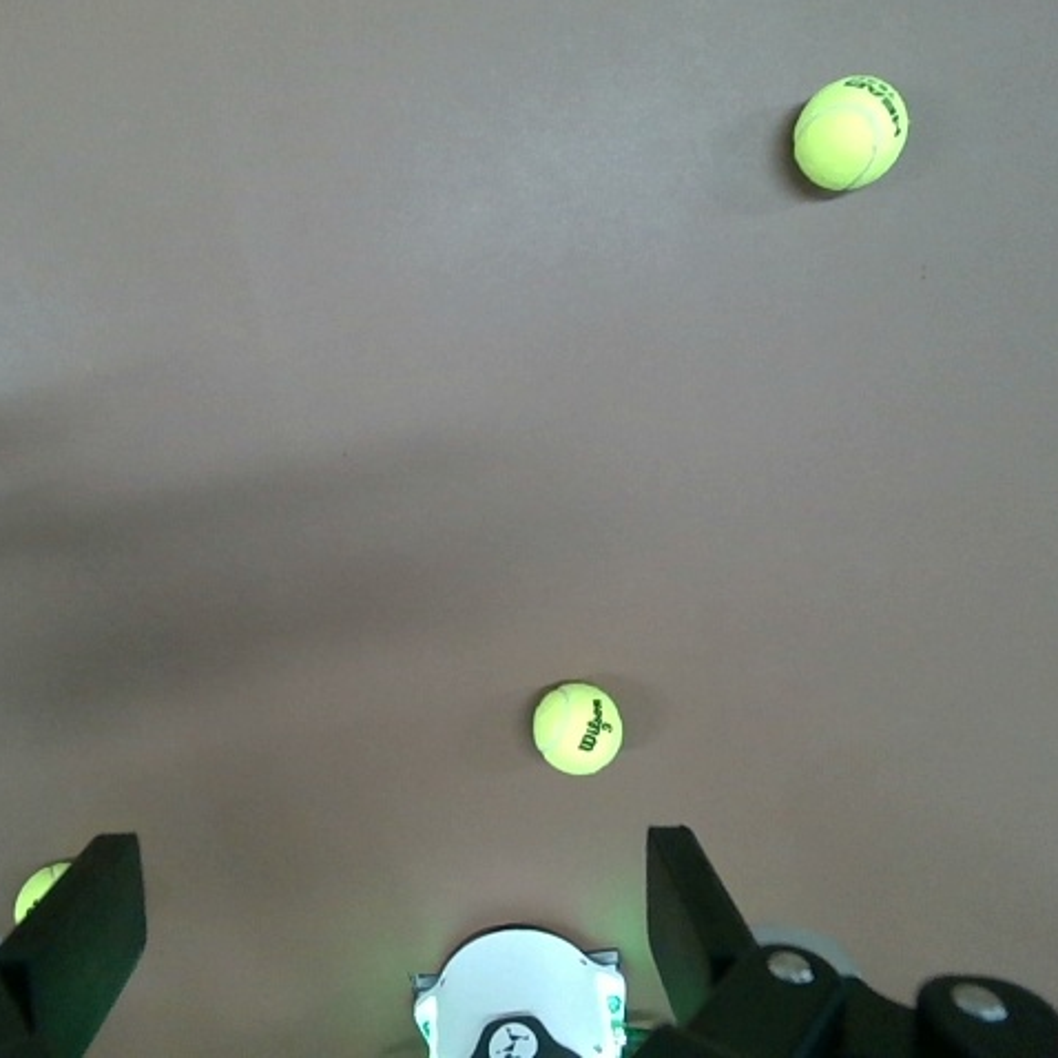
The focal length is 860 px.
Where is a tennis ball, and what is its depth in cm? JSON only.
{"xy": [853, 127], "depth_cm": 52.5}
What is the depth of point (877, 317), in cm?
61.2
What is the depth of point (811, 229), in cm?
59.7
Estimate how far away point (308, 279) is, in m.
0.614
